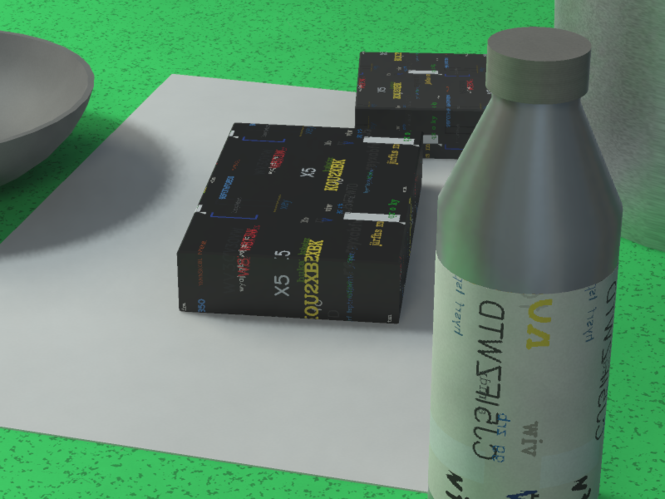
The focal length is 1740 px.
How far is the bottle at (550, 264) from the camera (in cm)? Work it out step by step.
Physical size ≈ 5.4 cm
Edges: (436, 260), (618, 267)
Apparent size = √((618 − 436)² + (267 − 260)²) = 182 px
Distance = focal length × physical size / apparent size = 1740 × 5.4 / 182 = 51.6 cm
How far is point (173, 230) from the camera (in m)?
0.77
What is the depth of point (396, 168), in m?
0.77
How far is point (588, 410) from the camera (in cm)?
53.4
